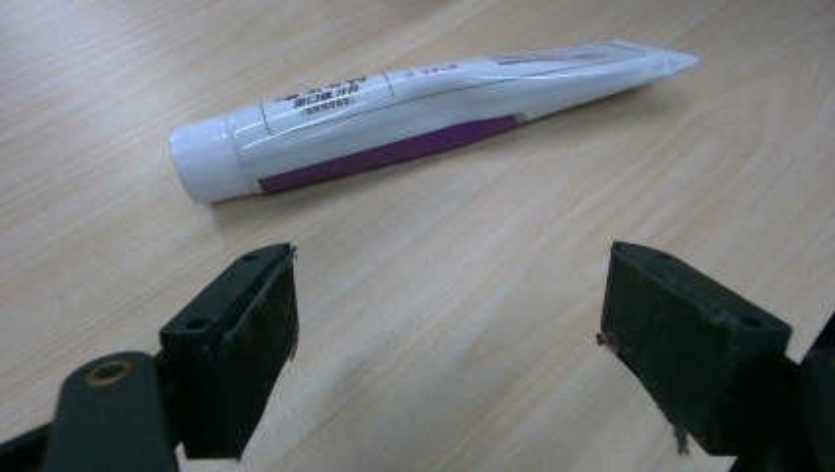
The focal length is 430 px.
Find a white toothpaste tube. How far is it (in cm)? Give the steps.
Position in the image: (394, 109)
Edge pixels: (176, 168), (670, 51)
Size in pixels = √((670 − 176)² + (168 − 51)²) = 508 px
True size ≈ 19.0 cm
Distance from the camera = focal length × true size ÷ size in pixels = 430 × 19.0 ÷ 508 = 16.1 cm
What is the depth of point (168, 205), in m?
0.158
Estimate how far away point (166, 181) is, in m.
0.164
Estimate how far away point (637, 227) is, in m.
0.153
